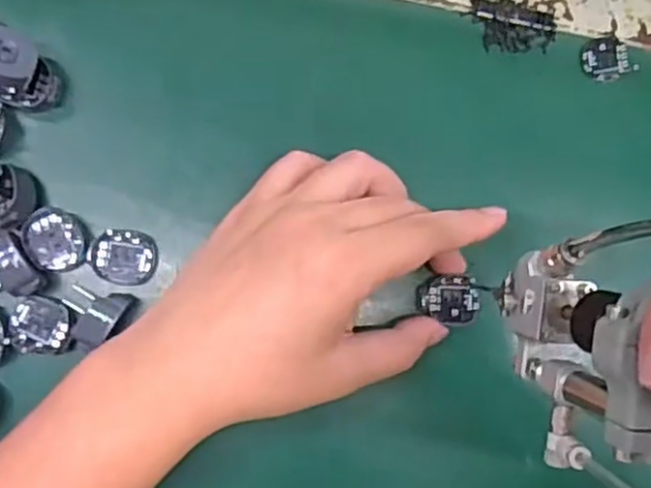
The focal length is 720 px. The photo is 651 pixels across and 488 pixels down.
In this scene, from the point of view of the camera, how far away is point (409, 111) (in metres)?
0.366

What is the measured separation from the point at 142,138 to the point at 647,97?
25.6 cm

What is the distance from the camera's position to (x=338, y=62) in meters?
0.358

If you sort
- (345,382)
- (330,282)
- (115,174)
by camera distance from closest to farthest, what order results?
(330,282), (345,382), (115,174)

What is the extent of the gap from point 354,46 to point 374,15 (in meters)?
0.019

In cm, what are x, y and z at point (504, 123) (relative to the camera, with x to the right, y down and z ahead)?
(9.3, -6.2, 37.1)

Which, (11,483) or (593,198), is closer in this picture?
(11,483)

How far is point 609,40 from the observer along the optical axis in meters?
0.366

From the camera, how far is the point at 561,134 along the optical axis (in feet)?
1.216

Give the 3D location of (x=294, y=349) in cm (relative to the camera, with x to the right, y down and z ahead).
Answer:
(-1.2, 4.1, 28.4)

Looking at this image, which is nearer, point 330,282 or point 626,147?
point 330,282

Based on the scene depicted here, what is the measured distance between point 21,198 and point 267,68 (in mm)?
128

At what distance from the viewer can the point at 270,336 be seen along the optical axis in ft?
0.921

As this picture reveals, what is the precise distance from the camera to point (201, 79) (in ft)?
1.158

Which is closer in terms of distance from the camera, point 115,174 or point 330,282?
point 330,282

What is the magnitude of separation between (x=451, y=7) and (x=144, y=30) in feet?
0.496

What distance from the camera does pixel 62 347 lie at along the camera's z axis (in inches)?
12.94

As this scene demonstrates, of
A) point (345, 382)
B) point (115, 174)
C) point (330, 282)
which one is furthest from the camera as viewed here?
point (115, 174)

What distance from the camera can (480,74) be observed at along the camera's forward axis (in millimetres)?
366

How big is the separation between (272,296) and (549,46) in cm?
19.9

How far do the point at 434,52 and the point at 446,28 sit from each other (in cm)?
1.3

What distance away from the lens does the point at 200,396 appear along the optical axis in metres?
0.282

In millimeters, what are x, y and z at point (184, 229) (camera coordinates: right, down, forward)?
(-67, -7, 347)
